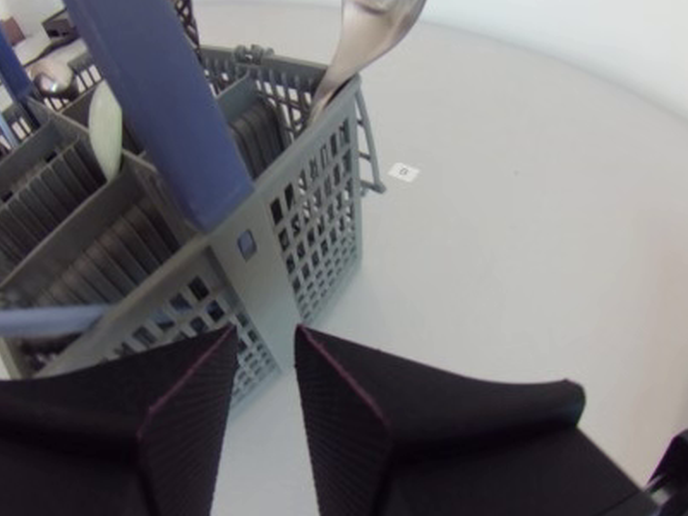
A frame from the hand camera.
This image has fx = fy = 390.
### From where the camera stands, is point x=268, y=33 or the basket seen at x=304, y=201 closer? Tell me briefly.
The basket seen at x=304, y=201 is the nearer one.

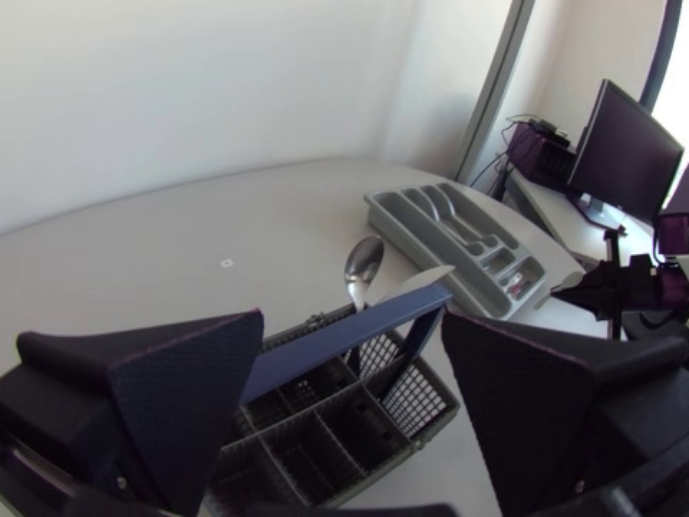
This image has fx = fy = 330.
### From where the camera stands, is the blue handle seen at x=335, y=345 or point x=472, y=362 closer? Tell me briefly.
Point x=472, y=362 is the nearer one.

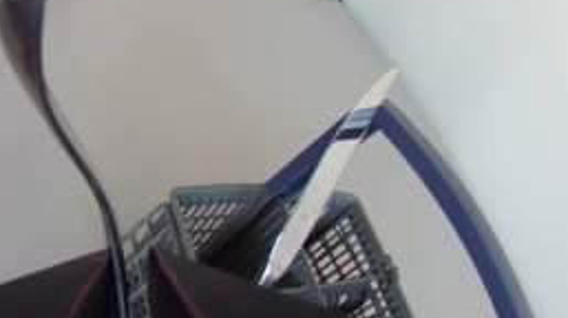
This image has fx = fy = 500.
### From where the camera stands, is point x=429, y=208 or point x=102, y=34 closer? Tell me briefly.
Point x=102, y=34 is the nearer one.

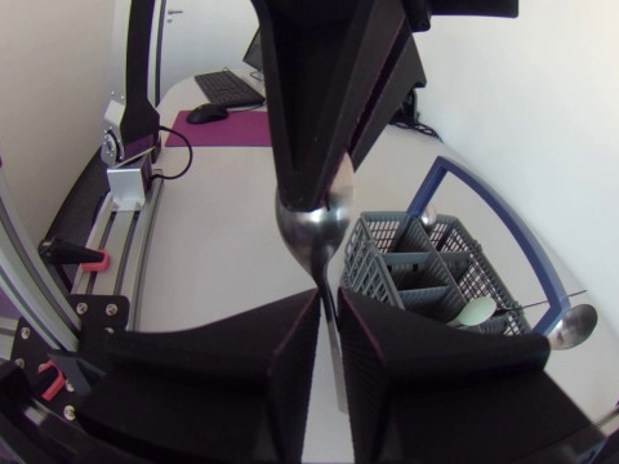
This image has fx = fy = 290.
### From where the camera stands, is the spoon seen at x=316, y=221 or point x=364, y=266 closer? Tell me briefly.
The spoon seen at x=316, y=221 is the nearer one.

